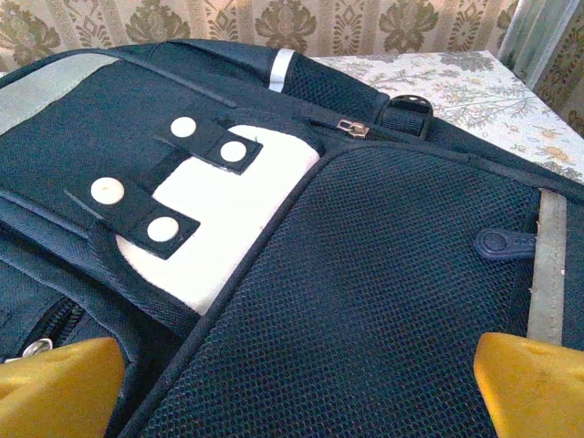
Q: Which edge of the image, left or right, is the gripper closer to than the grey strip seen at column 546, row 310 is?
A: left
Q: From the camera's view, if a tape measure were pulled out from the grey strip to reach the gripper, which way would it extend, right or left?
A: left
